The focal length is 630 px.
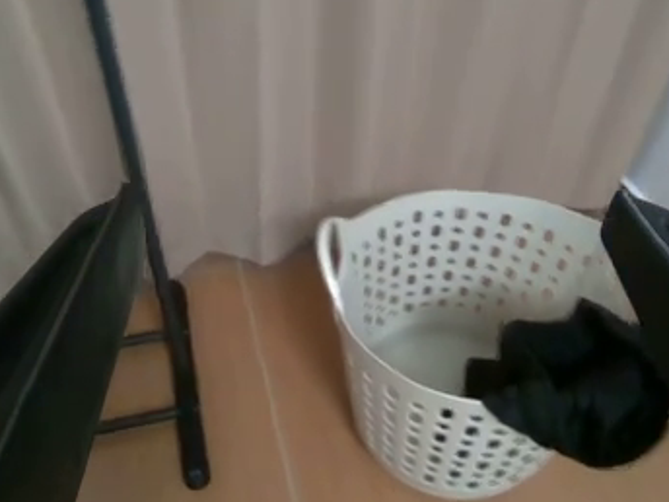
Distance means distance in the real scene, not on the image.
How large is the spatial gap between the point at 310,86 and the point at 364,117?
10.3cm

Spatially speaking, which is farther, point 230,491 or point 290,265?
point 290,265

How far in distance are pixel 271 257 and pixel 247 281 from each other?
0.071 metres

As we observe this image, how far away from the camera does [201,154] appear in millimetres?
1115

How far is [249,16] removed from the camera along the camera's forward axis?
2.911ft

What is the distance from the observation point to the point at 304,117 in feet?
3.505

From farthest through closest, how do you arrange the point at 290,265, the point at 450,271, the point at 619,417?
1. the point at 290,265
2. the point at 450,271
3. the point at 619,417

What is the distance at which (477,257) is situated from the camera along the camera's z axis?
41.66 inches

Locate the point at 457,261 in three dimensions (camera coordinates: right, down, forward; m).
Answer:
(0.206, 0.017, 1.069)

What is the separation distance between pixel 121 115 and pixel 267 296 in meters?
0.599

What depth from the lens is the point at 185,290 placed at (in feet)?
4.074

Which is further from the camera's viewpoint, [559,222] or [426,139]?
[426,139]

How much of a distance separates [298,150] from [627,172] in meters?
0.724

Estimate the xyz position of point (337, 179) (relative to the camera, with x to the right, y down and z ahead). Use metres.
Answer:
(0.005, -0.131, 1.173)

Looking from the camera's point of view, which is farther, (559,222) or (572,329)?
(559,222)

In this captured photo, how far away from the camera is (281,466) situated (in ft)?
3.285

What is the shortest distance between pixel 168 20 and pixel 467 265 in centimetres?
60.9

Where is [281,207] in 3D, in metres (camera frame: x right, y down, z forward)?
(-0.098, -0.081, 1.172)

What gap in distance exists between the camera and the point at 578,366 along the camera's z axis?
2.513ft

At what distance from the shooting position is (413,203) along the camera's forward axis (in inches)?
38.25

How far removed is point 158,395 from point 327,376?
291 mm

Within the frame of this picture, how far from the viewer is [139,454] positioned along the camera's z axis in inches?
39.69

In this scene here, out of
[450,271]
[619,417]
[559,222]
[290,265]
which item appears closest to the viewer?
[619,417]
